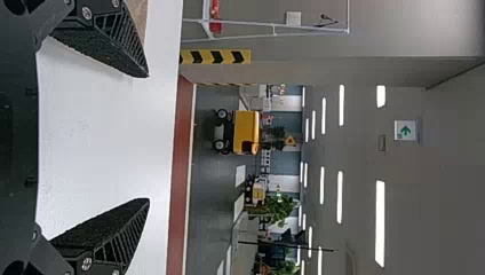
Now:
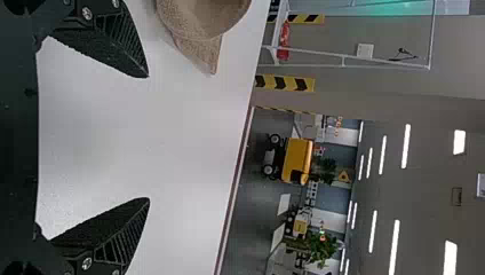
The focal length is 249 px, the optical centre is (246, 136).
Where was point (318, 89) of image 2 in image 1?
[254, 60]
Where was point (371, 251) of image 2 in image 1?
[322, 203]
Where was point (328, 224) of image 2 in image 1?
[284, 186]
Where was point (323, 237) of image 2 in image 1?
[280, 199]
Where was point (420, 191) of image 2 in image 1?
[355, 144]
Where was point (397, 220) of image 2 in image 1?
[340, 172]
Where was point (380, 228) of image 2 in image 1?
[327, 182]
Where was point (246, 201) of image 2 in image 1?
[202, 178]
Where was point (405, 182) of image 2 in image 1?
[343, 138]
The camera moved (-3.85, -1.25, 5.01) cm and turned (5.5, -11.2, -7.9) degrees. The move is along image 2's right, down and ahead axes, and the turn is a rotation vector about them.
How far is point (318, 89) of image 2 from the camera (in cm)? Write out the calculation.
In image 1: (254, 60)
Lens distortion: small
Without the rotation = (254, 60) rotated by (-5.5, 11.2, 7.9) degrees = (312, 89)
Disparity in x = 312 - 318 = -6 px, too small to triangulate
Depth by eye ≈ 215.4 cm
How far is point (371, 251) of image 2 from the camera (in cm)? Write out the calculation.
In image 1: (322, 203)
Lens distortion: small
Without the rotation = (322, 203) rotated by (-5.5, 11.2, 7.9) degrees = (370, 251)
Disparity in x = 370 - 371 = -1 px, too small to triangulate
Depth by eye ≈ 769.1 cm
